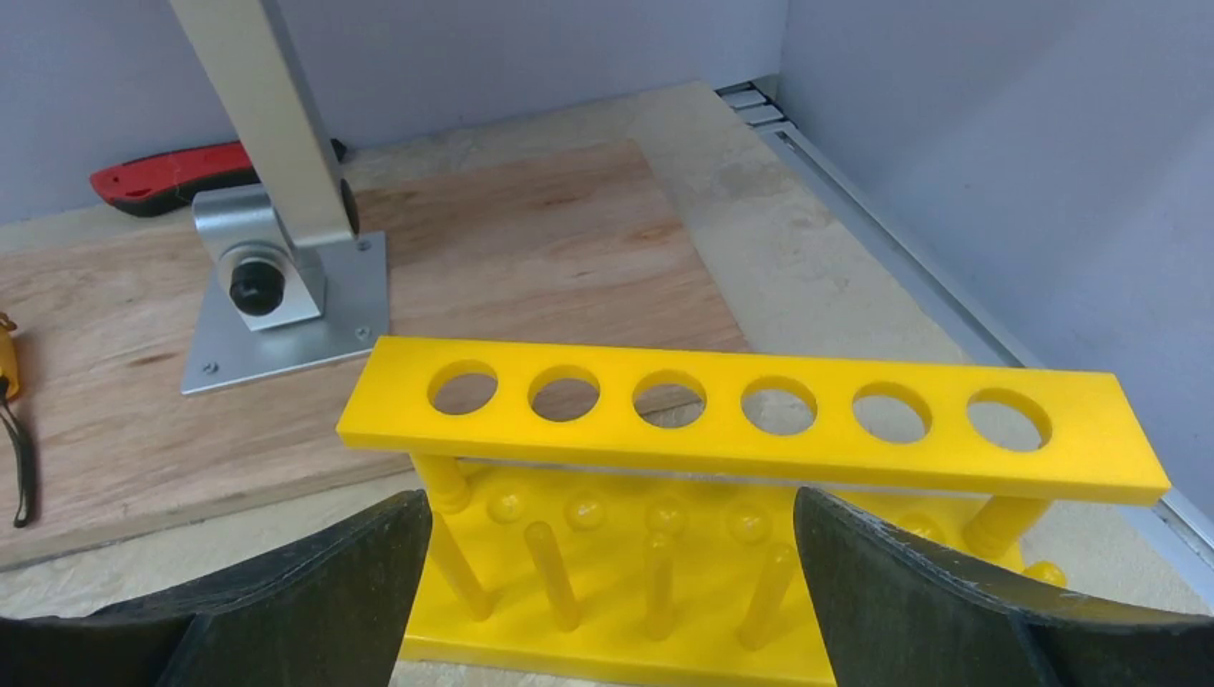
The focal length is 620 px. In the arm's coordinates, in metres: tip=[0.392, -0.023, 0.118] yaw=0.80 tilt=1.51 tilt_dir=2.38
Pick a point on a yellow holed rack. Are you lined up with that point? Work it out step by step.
Yellow holed rack: pixel (613, 573)
Spot straight below the gripper: (631, 642)
Gap right in the image ~ -0.005 m
Gap up in the image ~ 0.026 m
Image right, in the arm's axes = (cos(yaw), sin(yaw)) = (cos(0.80), sin(0.80)) = (0.697, 0.717)
Image up, in the arm's axes = (-sin(yaw), cos(yaw)) = (-0.717, 0.697)
Move = gap right * image right + gap up * image up = -0.005 * (0.697, 0.717) + 0.026 * (-0.717, 0.697) = (-0.022, 0.015) m
Goal = tip + move = (0.392, -0.023) + (-0.022, 0.015) = (0.370, -0.008) m
Length of the move = sqrt((-0.022)**2 + 0.015**2) = 0.027 m
Lined up (within 0.02 m)? 0.027 >= 0.02, so no
